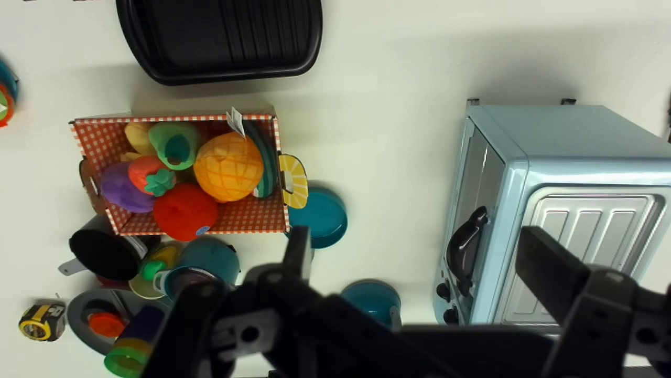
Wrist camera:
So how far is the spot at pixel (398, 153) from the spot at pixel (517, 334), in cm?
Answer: I get 52.6cm.
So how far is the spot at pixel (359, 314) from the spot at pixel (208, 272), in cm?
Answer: I get 57.9cm.
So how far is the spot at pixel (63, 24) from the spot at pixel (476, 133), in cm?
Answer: I get 57.4cm.
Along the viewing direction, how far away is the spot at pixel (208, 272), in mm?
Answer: I'd say 622mm.
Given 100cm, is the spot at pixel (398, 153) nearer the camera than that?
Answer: Yes.
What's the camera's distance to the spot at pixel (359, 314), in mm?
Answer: Maybe 93mm.
